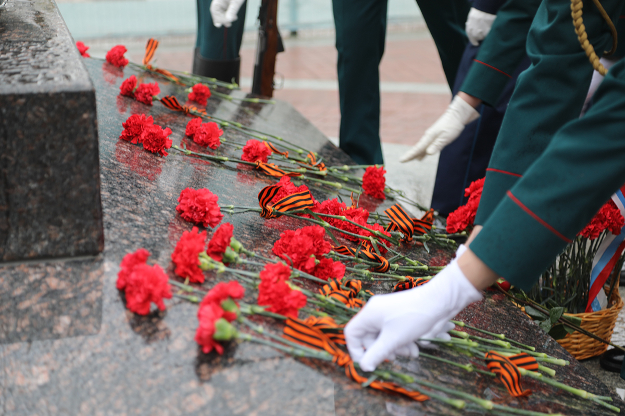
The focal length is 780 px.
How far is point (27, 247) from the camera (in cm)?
95.3
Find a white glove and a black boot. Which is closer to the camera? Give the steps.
White glove: at (407, 317), depth ≈ 89.9 cm
Black boot: at (217, 68), depth ≈ 225.3 cm
Depths: 89.9 < 225.3
Closer: white glove
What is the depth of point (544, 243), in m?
0.898
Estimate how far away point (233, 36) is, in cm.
224.8
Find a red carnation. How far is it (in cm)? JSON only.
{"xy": [189, 255], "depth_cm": 93.5}
